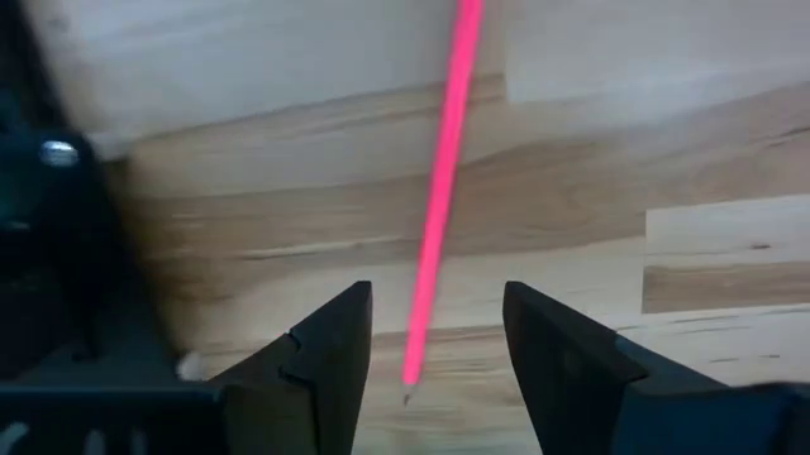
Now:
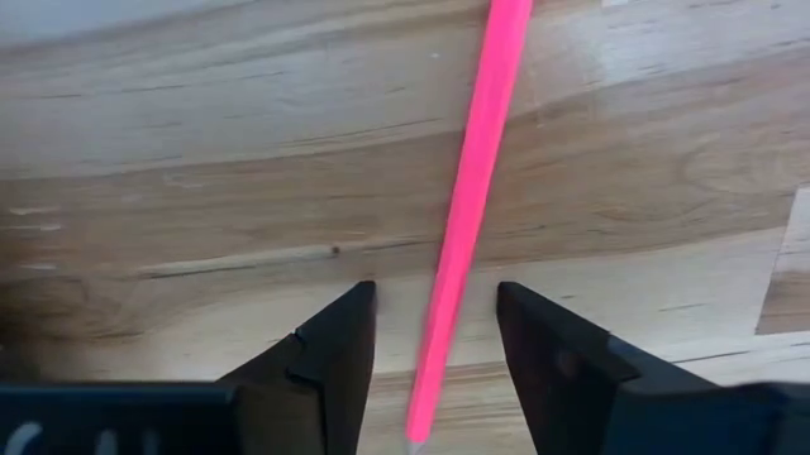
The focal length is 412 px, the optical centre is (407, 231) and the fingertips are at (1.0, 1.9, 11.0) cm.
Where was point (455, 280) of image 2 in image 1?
[432, 267]
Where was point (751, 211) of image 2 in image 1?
[620, 225]
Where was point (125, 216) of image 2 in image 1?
[237, 220]
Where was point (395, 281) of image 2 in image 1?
[394, 267]
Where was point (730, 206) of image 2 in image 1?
[606, 221]
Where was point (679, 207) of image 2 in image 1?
[573, 221]
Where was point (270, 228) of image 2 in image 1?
[318, 229]
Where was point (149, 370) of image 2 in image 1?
[236, 324]
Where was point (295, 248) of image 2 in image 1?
[334, 242]
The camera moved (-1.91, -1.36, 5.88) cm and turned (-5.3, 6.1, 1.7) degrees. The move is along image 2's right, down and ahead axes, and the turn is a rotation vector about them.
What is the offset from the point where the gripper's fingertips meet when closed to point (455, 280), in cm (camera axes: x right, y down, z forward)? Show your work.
Match in image 1: (432, 267)
Lens distortion: small
Without the rotation = (432, 267) rotated by (5.3, -6.1, -1.7) degrees = (389, 229)
Parallax in x = 389 − 455 = -66 px
Pixels from centre = 389 − 407 = -18 px
Depth = (focal length × move right − pixels from centre × move ahead) / parallax = (412 × (-1.91) − (-18) × 5.88) / (-66) = (-786.92 − (-105.84)) / (-66) = -681.08 / (-66) = 10.3 cm
Right of the camera = (x − centre x) × depth / focal length = (455 − 407) × 10.3 / 412 = 1.2 cm
Down from the camera = (y − centre y) × depth / focal length = (280 − 231) × 10.3 / 412 = 1.2 cm
From the fingertips = (right, down, depth) − fingertips = (1.2, 1.2, 10.3) − (1.0, 1.9, 11.0) = (0.2, -0.7, -0.7) cm
Between the fingers? yes
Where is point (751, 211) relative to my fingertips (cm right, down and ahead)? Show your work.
Match in image 1: (620, 225)
Lens distortion: small
Without the rotation = (620, 225) rotated by (5.3, -6.1, -1.7) degrees = (567, 182)
Parallax in x = 567 − 751 = -184 px
Pixels from centre = 567 − 407 = 160 px
Depth = (focal length × move right − pixels from centre × move ahead) / parallax = (412 × (-1.91) − 160 × 5.88) / (-184) = (-786.92 − 940.8) / (-184) = -1727.72 / (-184) = 9.4 cm
Right of the camera ≈ 8.0 cm
Down from the camera ≈ -0.5 cm
From the fingertips = (right, down, depth) − fingertips = (8.0, -0.5, 9.4) − (1.0, 1.9, 11.0) = (7.0, -2.4, -1.6) cm
Between the fingers? no
